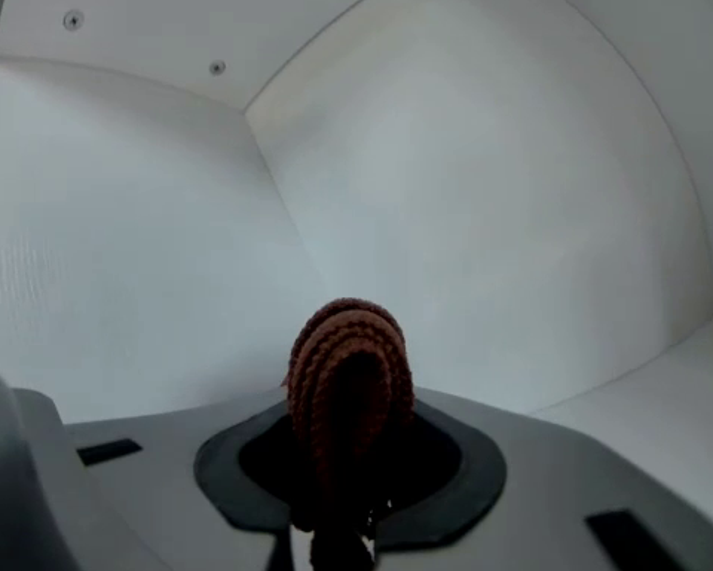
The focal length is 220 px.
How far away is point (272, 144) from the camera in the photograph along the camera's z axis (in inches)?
7.09

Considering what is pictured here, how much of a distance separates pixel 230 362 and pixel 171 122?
6.89 inches

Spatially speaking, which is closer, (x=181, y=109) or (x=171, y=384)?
(x=171, y=384)

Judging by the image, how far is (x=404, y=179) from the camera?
14.4 centimetres

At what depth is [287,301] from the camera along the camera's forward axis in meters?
0.16

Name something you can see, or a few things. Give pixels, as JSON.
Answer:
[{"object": "reddish-brown cloth", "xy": [348, 378]}]

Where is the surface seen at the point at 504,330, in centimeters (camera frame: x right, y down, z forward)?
(10.2, 3.2, 13.9)

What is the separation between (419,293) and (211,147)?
0.20 meters

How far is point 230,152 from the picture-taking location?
6.15 inches

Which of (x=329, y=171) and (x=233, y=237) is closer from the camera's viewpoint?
(x=233, y=237)

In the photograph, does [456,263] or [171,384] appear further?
[456,263]

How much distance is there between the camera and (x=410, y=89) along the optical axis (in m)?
0.12

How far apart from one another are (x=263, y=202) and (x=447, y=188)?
0.14 m

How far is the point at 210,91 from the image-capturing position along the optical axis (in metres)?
0.14

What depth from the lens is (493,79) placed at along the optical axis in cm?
10.1

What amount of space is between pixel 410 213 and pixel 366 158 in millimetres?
53

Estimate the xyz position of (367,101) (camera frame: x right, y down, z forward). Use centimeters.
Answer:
(0.9, -13.8, 13.9)

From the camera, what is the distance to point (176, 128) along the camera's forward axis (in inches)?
4.56
